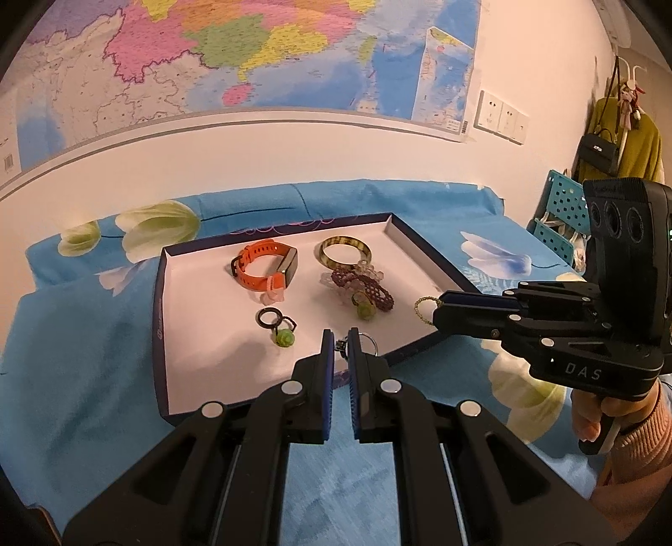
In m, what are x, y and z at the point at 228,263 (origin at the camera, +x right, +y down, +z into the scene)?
(-0.121, -0.008, 0.268)

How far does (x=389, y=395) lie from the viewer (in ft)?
0.243

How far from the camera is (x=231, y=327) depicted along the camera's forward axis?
0.675ft

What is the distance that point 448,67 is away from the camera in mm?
320

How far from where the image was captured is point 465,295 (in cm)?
14.7

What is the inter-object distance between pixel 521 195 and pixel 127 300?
3.259 feet

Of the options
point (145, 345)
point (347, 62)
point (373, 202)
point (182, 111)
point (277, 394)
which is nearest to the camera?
point (277, 394)

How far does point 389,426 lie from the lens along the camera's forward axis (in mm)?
66

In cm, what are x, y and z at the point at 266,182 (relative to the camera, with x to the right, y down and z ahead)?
(-10.0, -12.4, 33.9)

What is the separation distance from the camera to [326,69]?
0.877 ft

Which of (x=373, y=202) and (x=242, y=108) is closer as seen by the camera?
(x=242, y=108)

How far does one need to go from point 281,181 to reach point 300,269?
5.89 inches

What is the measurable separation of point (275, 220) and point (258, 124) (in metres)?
0.135

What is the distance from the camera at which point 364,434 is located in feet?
0.216

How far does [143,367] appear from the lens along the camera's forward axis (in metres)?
0.156

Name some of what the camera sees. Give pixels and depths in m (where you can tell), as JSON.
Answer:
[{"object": "large map", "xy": [252, 51]}, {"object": "white-lined dark blue tray", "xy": [158, 303], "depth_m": 0.183}, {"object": "small silver ring", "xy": [370, 341]}, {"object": "green bead", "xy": [285, 339], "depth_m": 0.200}, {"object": "orange smartwatch", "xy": [269, 269]}, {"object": "purple beaded bracelet", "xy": [370, 291]}]

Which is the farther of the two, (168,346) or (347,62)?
(347,62)

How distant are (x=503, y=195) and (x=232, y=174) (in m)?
0.700
